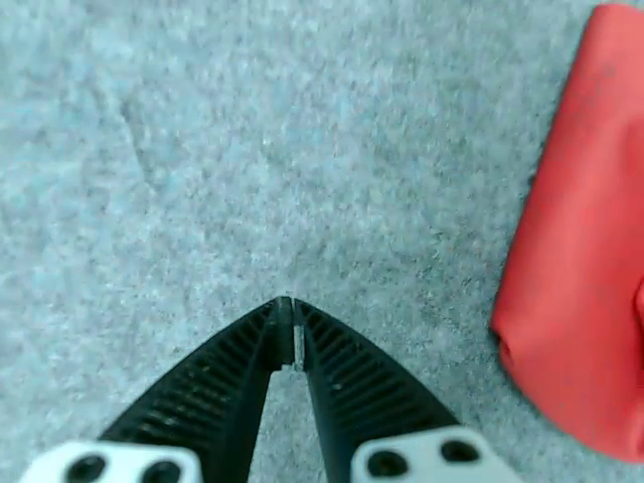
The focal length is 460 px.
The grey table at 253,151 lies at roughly 0.146 m from the camera.
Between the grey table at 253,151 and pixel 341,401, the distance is 0.086 m.
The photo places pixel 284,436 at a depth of 0.146 m.
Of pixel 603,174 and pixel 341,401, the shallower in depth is pixel 341,401.
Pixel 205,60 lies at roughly 0.144 m from the camera.
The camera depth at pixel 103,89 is 0.139 m.
